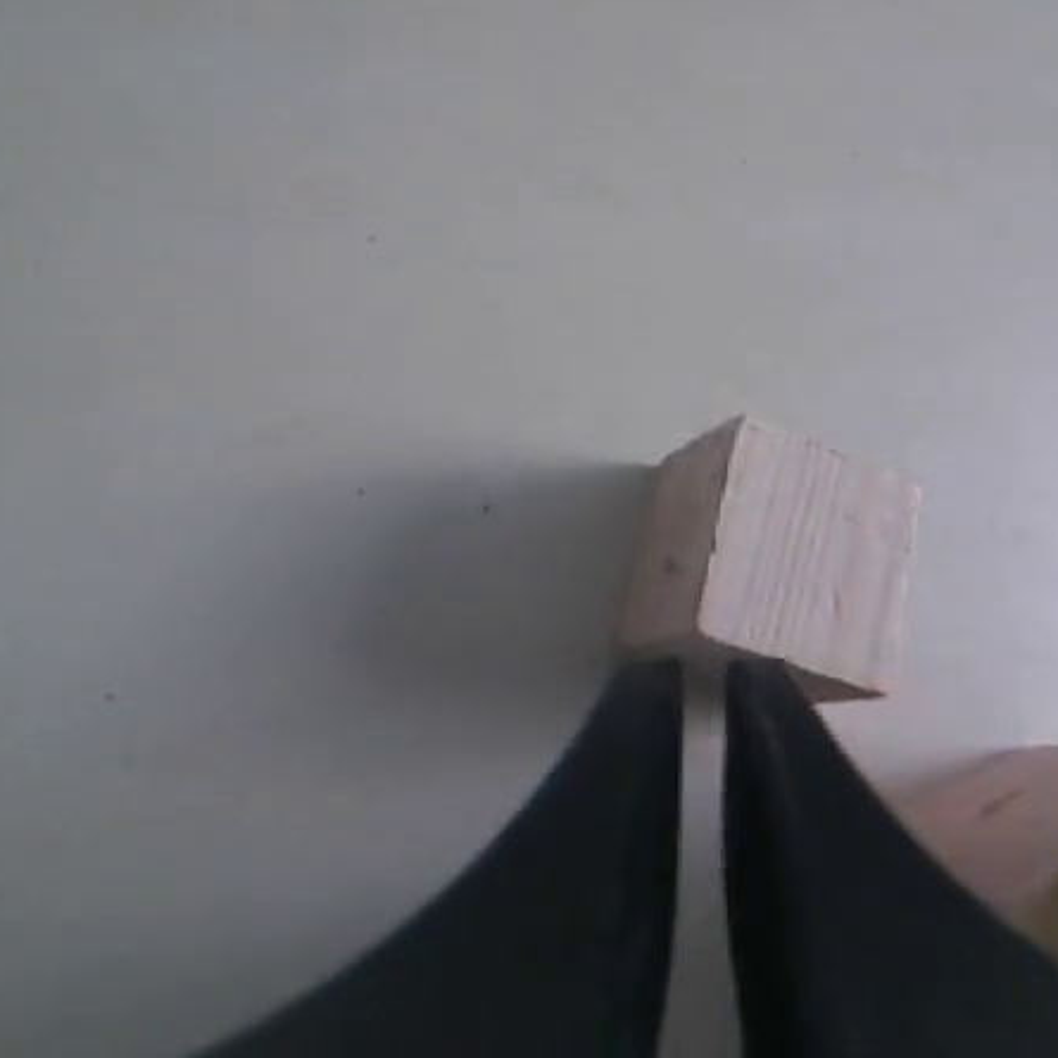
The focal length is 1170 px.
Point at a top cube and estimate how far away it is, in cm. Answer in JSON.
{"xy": [773, 552], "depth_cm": 25.3}
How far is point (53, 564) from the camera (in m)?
0.239
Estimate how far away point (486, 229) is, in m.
0.300
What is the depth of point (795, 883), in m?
0.078
